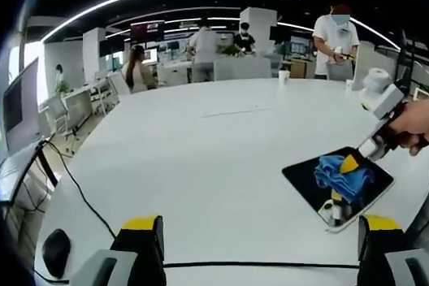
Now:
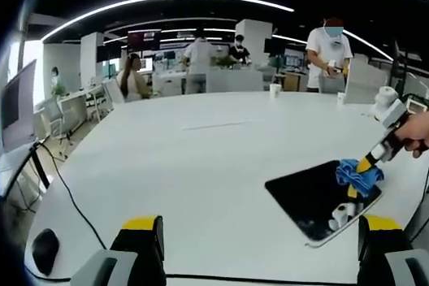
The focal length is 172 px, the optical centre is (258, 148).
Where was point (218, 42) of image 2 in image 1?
[223, 31]
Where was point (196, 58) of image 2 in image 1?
[201, 47]
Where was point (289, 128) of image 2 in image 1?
[300, 115]
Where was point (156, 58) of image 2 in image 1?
[160, 49]
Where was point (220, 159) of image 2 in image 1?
[233, 146]
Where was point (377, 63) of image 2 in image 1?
[384, 51]
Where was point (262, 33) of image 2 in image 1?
[267, 21]
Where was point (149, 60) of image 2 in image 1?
[154, 51]
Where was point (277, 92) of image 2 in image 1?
[286, 79]
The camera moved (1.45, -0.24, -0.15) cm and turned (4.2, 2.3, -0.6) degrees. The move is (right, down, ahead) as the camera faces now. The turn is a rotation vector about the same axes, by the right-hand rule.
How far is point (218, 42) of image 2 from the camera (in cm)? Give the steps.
Same point in image 1: (223, 31)
Lens distortion: too large to triangulate
Depth ≈ 501.3 cm
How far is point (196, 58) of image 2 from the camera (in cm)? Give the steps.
Same point in image 1: (201, 47)
Lens distortion: too large to triangulate
Depth ≈ 221.0 cm
